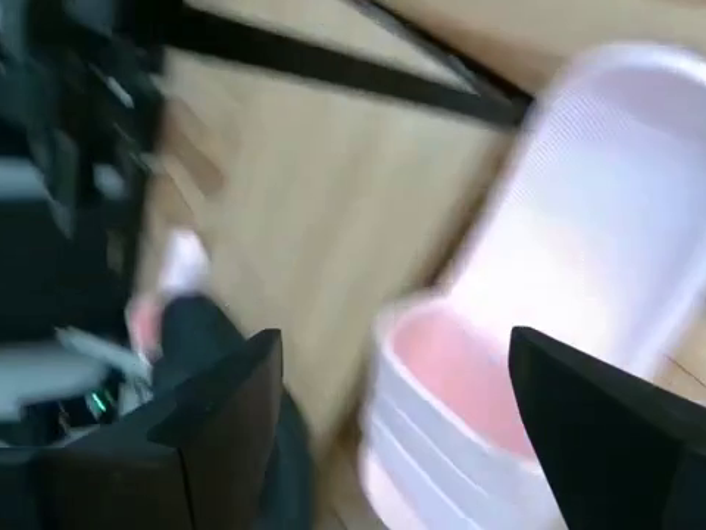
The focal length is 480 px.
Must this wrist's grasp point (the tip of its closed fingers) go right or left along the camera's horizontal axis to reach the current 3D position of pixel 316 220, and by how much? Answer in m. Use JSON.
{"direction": "left", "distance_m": 0.033}

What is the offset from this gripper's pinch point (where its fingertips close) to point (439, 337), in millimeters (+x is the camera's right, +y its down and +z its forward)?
(30, 16, 119)

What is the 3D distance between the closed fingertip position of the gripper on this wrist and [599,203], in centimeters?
11.2

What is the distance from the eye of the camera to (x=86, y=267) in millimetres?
776

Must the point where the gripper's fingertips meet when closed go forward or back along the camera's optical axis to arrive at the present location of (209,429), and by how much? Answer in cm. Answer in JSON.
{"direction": "back", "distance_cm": 4.5}

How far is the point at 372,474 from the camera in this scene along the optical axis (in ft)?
0.897

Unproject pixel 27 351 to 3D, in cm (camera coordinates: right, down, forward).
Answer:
(-198.1, 52.3, 288.9)

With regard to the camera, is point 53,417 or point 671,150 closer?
point 671,150

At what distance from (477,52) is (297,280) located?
0.544 feet

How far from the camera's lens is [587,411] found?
0.075m

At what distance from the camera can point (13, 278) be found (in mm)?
2964

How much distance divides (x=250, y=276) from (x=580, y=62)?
249 millimetres

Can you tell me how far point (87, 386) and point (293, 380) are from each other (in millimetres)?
826

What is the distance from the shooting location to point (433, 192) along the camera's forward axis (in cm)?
21.6

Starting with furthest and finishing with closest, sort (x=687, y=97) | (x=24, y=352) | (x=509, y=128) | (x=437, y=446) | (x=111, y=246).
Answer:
1. (x=24, y=352)
2. (x=111, y=246)
3. (x=509, y=128)
4. (x=437, y=446)
5. (x=687, y=97)

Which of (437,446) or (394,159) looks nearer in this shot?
(437,446)

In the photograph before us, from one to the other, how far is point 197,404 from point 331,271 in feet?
0.682

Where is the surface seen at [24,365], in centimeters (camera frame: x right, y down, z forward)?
(-195.8, 60.0, 283.0)

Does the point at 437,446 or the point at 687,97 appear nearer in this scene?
the point at 687,97

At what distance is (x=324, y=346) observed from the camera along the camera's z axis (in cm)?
28.3

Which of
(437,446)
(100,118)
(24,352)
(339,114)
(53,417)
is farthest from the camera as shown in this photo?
(24,352)

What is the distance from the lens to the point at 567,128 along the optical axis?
18.0 cm

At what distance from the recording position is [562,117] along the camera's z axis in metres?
0.181

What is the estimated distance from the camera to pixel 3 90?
0.577 m

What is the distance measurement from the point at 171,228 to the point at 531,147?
55.2cm

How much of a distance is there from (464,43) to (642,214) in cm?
13.6

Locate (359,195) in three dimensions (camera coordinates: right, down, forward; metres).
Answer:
(0.004, -0.037, 0.251)
